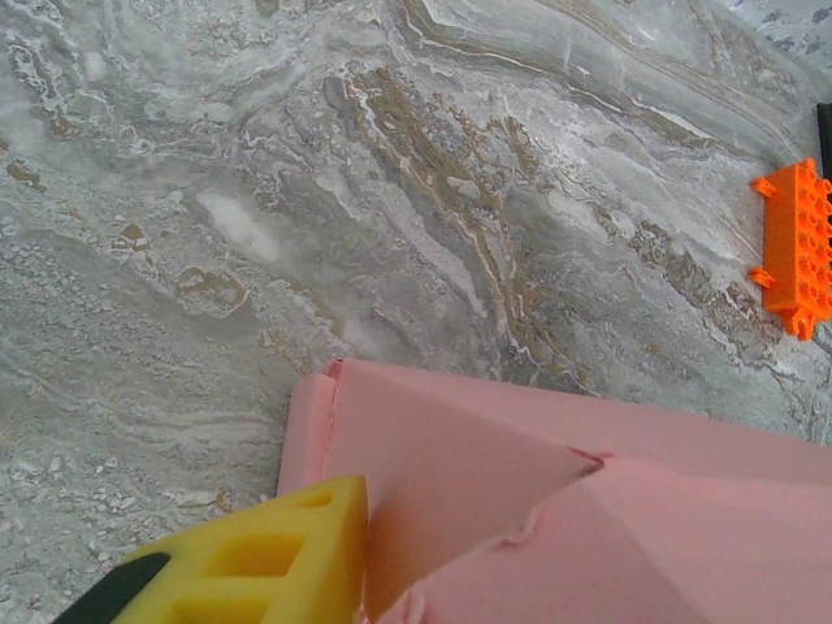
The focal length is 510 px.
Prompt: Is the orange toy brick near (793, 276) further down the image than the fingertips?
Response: No.

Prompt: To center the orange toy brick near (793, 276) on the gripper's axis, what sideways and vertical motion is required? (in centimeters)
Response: It's 20.7 centimeters to the right and 3.3 centimeters down.

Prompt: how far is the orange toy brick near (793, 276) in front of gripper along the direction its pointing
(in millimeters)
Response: I'd say 201 millimeters.

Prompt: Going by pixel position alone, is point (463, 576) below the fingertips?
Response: Yes.

